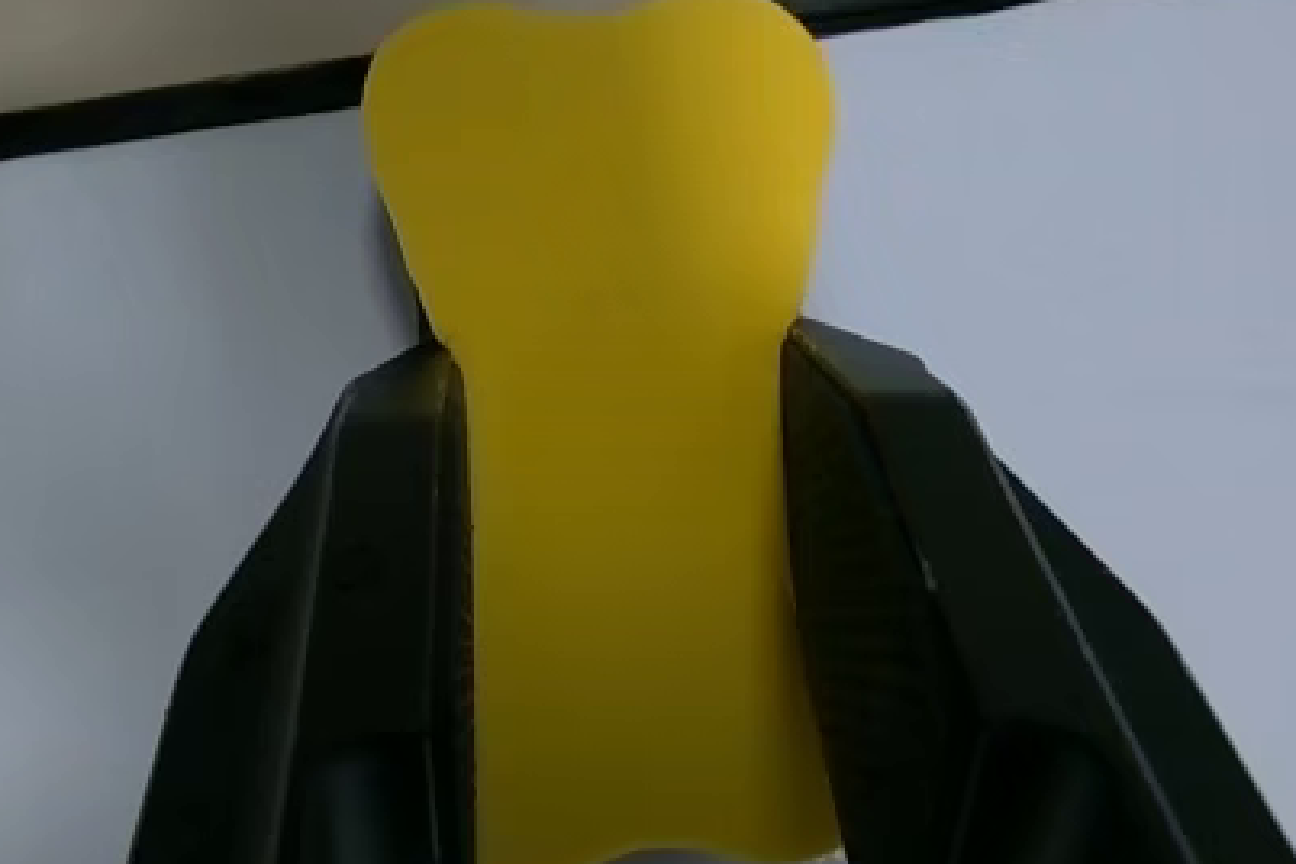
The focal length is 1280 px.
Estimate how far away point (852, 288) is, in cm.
11.4
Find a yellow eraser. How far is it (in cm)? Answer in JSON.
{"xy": [601, 178], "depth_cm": 9.6}
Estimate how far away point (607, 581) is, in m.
0.093
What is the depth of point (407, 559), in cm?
7.0
